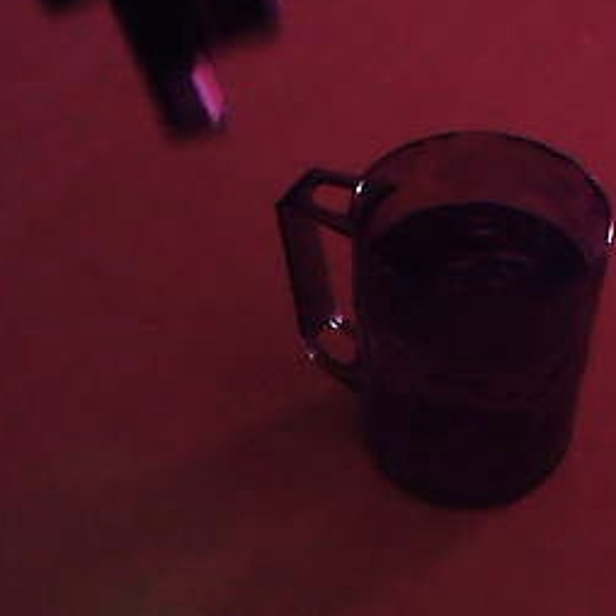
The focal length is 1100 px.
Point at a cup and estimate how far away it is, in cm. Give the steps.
Location: (483, 231)
Edges: (430, 136), (498, 503)
Span in the image = √((498 − 430)² + (503 − 136)²) = 373 px
Physical span ≈ 12.1 cm
Distance = focal length × physical span ÷ span in the image = 1100 × 12.1 ÷ 373 = 35.7 cm
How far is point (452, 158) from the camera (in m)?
0.35
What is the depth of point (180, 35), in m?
0.28
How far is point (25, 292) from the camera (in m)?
0.43
